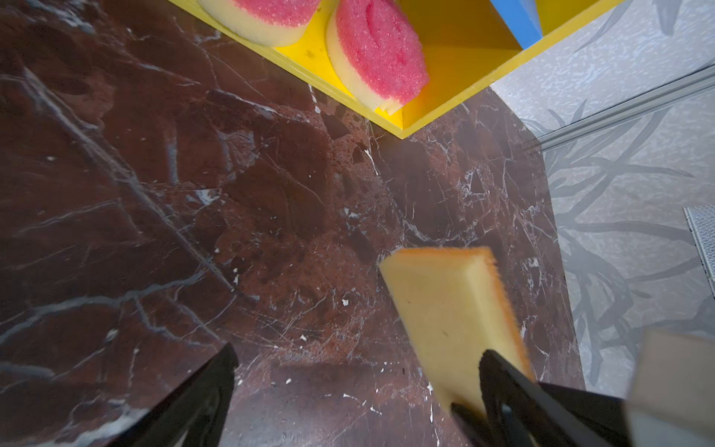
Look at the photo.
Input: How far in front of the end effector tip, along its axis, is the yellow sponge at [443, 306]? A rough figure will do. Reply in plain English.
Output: Depth-wise, along the approach, the yellow sponge at [443, 306] lies in front of the fingers by 4 cm.
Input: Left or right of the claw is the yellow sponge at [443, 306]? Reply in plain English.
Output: The side of the gripper that the yellow sponge at [443, 306] is on is the right.
